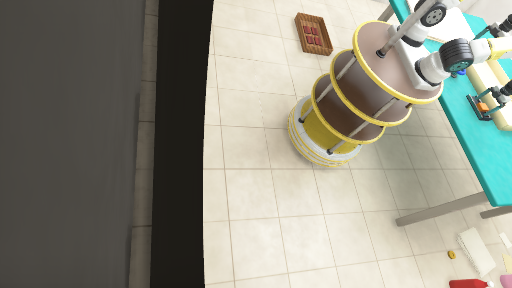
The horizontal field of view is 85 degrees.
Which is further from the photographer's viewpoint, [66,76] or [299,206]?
[299,206]

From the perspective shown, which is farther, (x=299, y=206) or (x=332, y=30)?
(x=332, y=30)

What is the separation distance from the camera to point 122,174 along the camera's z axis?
3.156 feet

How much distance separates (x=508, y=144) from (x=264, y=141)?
1554 mm

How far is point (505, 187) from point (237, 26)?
89.76 inches

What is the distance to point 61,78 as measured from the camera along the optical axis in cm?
30.8

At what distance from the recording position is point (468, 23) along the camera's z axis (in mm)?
2424

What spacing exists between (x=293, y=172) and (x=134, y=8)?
140.2 centimetres

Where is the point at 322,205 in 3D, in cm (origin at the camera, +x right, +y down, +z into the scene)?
(47.3, 43.8, 200.8)

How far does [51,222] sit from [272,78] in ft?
7.411

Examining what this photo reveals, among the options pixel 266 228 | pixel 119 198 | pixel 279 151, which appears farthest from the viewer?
pixel 279 151

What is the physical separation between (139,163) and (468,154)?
194.0cm

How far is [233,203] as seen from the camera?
1.805m

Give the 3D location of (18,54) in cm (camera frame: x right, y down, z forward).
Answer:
(-17.7, -6.7, 21.0)

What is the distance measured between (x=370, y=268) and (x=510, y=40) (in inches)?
59.00

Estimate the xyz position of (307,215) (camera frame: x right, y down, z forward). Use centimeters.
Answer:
(35.3, 49.0, 193.4)

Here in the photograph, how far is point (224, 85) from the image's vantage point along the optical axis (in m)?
2.223

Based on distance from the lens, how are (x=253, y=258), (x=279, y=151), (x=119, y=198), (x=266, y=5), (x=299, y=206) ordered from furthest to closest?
(x=266, y=5)
(x=279, y=151)
(x=299, y=206)
(x=253, y=258)
(x=119, y=198)

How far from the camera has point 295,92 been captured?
8.001 ft

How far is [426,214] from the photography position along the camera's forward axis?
1903 millimetres

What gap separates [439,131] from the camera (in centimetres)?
283.6

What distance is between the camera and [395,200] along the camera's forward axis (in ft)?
7.362

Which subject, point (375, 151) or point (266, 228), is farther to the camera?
point (375, 151)
